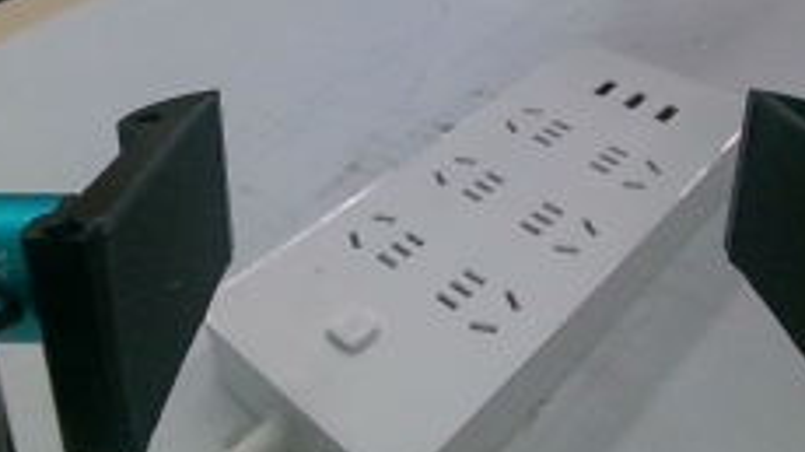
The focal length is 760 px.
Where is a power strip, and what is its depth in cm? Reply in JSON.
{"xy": [495, 254], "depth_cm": 24.2}
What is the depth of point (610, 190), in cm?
26.6
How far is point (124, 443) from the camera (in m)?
0.076
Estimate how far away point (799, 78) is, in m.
0.375
